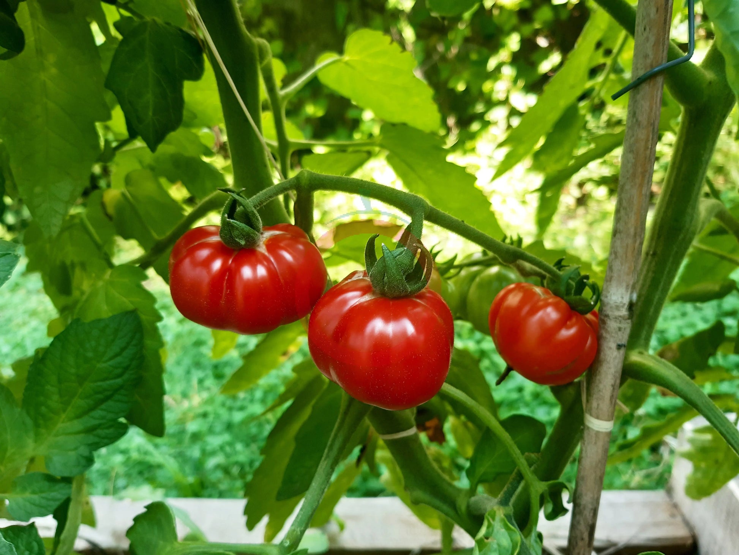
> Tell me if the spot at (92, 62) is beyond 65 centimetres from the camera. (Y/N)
N
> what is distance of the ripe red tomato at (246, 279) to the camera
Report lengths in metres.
0.346 metres
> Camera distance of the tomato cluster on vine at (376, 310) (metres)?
0.327 metres
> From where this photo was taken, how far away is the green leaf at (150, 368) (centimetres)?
41.9 centimetres
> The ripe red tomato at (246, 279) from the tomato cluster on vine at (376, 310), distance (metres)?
0.061 metres
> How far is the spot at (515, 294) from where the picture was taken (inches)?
16.3 inches
